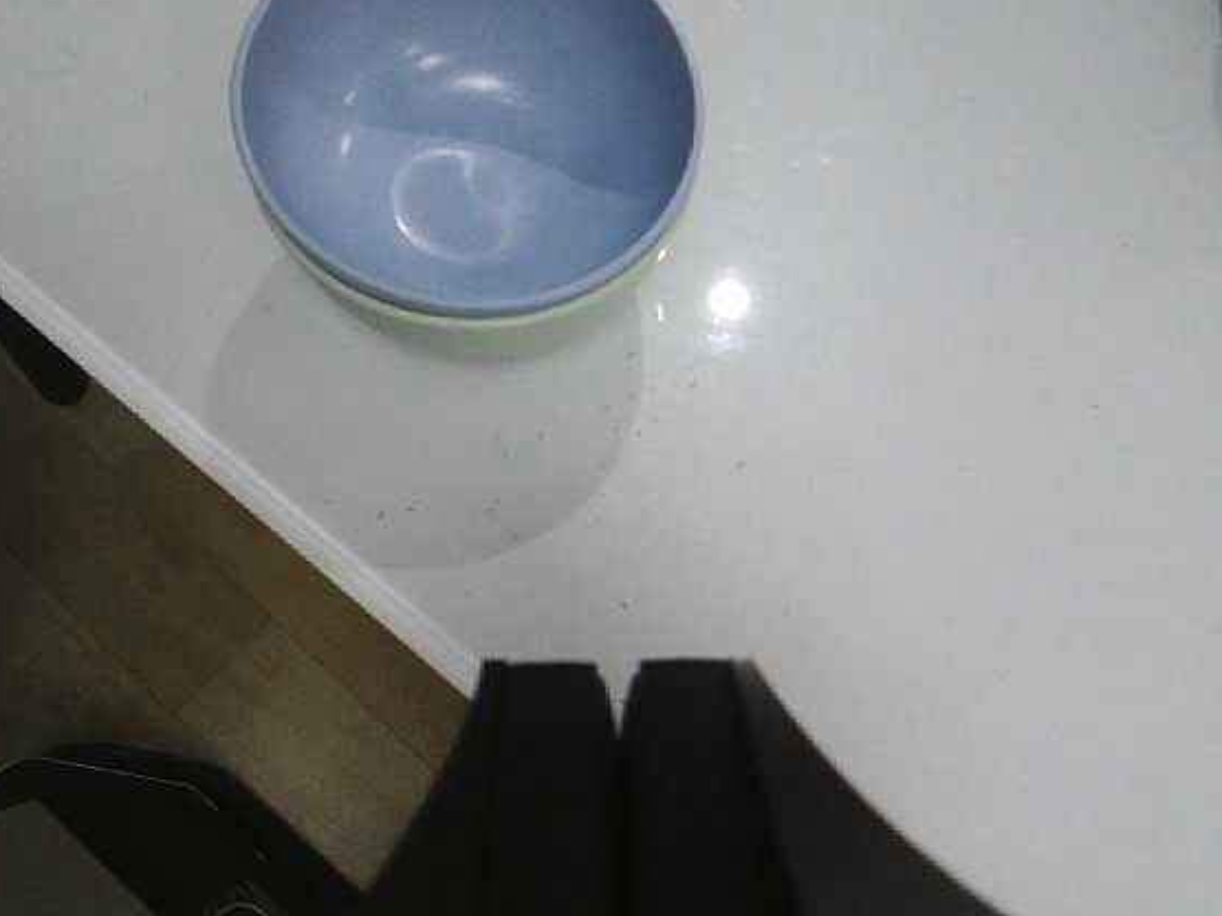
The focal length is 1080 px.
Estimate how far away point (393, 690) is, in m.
1.044
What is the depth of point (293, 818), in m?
0.991
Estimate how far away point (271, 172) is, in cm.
31.4
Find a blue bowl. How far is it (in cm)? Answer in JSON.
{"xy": [465, 122], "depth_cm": 37.2}
